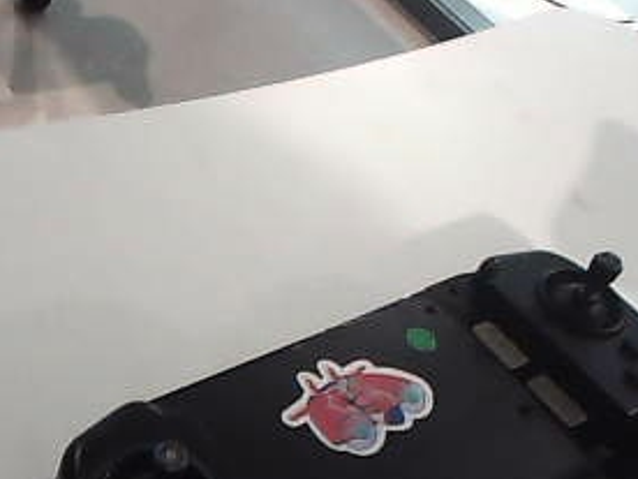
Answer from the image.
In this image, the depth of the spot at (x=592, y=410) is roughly 0.350 m.
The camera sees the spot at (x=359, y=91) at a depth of 0.506 m.
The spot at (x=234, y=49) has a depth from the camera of 1.665 m.
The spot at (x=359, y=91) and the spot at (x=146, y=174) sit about 0.136 m from each other.
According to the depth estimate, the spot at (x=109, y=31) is 1.590 m from the camera.
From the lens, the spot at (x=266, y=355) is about 0.331 m away.
